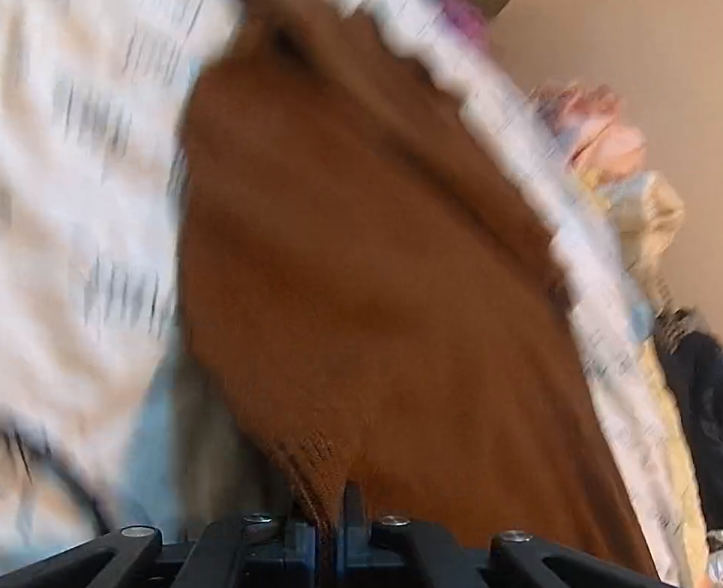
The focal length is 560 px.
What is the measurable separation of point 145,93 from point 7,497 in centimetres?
16.1

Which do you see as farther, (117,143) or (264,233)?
(264,233)

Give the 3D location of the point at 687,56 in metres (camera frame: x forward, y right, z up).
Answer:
(1.861, 1.331, 1.014)

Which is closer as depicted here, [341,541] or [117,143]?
[341,541]

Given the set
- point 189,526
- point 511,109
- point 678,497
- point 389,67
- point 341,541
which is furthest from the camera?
point 511,109

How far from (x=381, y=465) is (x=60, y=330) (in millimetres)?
118

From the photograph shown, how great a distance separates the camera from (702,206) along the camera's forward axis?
6.349 feet

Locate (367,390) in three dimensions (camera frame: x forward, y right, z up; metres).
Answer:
(0.209, 0.002, -0.036)

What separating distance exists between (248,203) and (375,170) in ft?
0.410

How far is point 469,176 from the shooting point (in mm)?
429

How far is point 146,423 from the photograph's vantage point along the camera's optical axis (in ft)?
0.479

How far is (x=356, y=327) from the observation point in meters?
0.224

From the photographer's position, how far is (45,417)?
0.122 metres

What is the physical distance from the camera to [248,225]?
206 mm

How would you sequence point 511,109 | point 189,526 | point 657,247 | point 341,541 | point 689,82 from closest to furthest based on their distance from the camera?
point 341,541 < point 189,526 < point 511,109 < point 657,247 < point 689,82

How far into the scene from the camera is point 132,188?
6.91 inches

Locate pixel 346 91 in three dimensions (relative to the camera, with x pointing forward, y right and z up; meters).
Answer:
(0.343, -0.008, 0.131)

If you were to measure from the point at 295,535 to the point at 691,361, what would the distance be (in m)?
1.212

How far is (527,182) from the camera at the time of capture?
674mm

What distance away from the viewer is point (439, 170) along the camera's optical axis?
0.391 meters

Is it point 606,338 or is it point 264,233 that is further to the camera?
point 606,338

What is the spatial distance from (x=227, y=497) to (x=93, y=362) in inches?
2.19

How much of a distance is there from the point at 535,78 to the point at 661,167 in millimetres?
642
